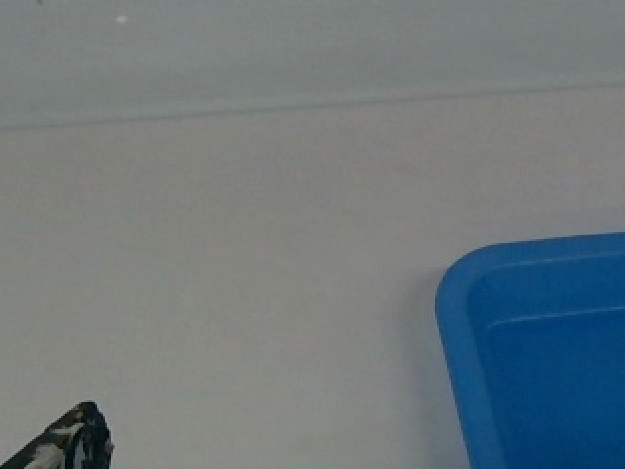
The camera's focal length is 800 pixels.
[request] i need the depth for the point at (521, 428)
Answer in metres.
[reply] 0.332
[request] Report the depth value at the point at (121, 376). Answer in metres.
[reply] 0.367
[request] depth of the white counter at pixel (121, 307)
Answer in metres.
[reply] 0.393
